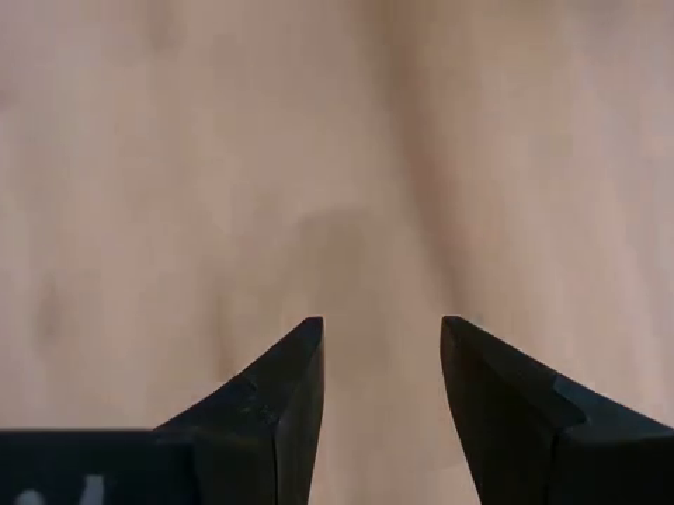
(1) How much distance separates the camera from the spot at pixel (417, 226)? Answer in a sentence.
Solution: From the lens, the spot at pixel (417, 226) is about 26.3 cm away.
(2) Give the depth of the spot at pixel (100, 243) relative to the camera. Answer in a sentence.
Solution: Relative to the camera, the spot at pixel (100, 243) sits at a depth of 24.3 cm.
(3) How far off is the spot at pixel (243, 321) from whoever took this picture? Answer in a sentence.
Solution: The camera depth at the spot at pixel (243, 321) is 24.7 cm.
